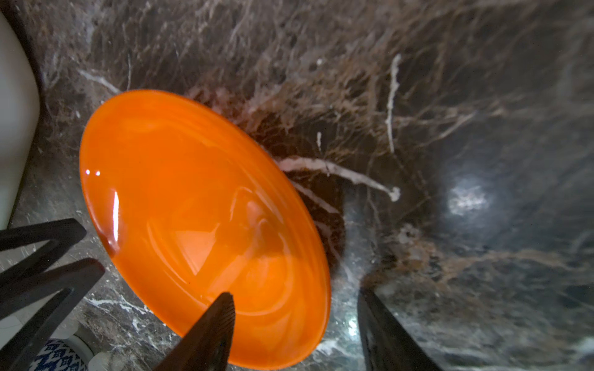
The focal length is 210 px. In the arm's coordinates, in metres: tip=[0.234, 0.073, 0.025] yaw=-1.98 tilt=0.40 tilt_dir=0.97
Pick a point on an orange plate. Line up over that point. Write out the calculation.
Orange plate: at (203, 220)
Going straight down, the gripper lands at: (300, 288)
Error right in the picture ≈ -0.058 m
Error up in the picture ≈ 0.022 m
Picture right, in the arm's axes = (cos(yaw), sin(yaw)) = (cos(-1.98), sin(-1.98)) = (-0.398, -0.917)
Picture up, in the arm's axes = (-sin(yaw), cos(yaw)) = (0.917, -0.398)
Move = error right * picture right + error up * picture up = -0.058 * (-0.398, -0.917) + 0.022 * (0.917, -0.398) = (0.043, 0.044) m
New position = tip + move = (0.234, 0.073) + (0.043, 0.044) = (0.277, 0.117) m
Distance to move = sqrt(0.043^2 + 0.044^2) = 0.062 m
Lined up before moving (within 0.02 m)? 0.062 >= 0.02, so no
